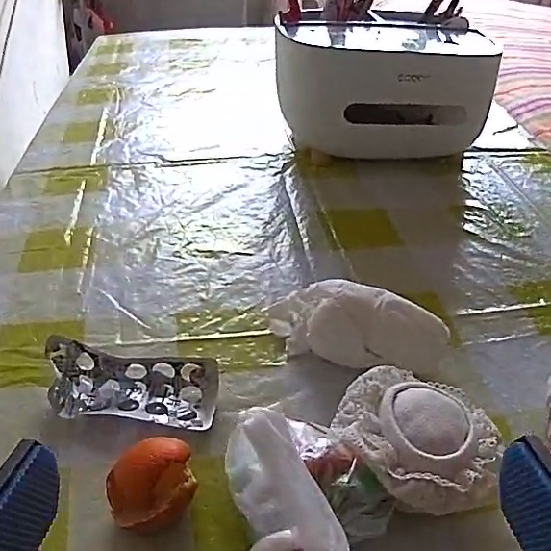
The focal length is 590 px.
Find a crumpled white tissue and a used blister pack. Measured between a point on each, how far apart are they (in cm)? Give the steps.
Crumpled white tissue: at (361, 325), depth ≈ 31.6 cm
Used blister pack: at (135, 397), depth ≈ 30.1 cm
Offset in the image plane ≈ 12.5 cm
Depth offset = 31.6 − 30.1 = 1.5 cm
Straight-line distance = √(offset in the image plane² + depth offset²) = √(12.5² + 1.5²) = 12.6 cm
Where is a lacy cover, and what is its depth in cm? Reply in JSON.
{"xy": [418, 436], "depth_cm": 24.1}
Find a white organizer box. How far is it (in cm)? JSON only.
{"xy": [385, 94], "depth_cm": 47.3}
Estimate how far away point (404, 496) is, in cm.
22.7
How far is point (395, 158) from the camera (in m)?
0.537
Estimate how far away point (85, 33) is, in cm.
175.2
